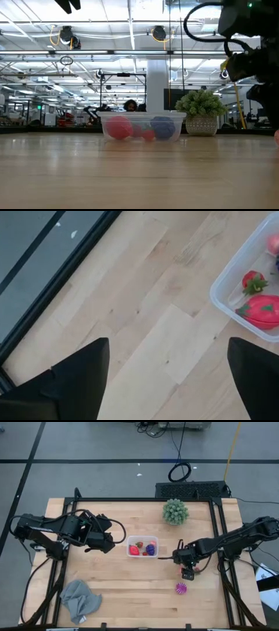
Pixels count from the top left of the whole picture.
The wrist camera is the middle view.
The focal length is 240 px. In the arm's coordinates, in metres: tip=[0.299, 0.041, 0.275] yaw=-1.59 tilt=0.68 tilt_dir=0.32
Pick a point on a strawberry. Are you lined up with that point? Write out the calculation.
Strawberry: pixel (253, 282)
Spot straight below the gripper: (204, 370)
Error right in the image ≈ 0.080 m
Error up in the image ≈ 0.122 m
Image right, in the arm's axes = (cos(yaw), sin(yaw)) = (cos(-1.59), sin(-1.59)) = (-0.019, -1.000)
Image up, in the arm's axes = (-sin(yaw), cos(yaw)) = (1.000, -0.019)
Move = error right × image right + error up × image up = 0.080 × (-0.019, -1.000) + 0.122 × (1.000, -0.019) = (0.120, -0.082) m
Goal = tip + move = (0.299, 0.041) + (0.120, -0.082) = (0.419, -0.041) m
Length of the move = √(0.120² + (-0.082)²) = 0.145 m
Lined up (within 0.02 m)? 0.145 ≥ 0.02, so no
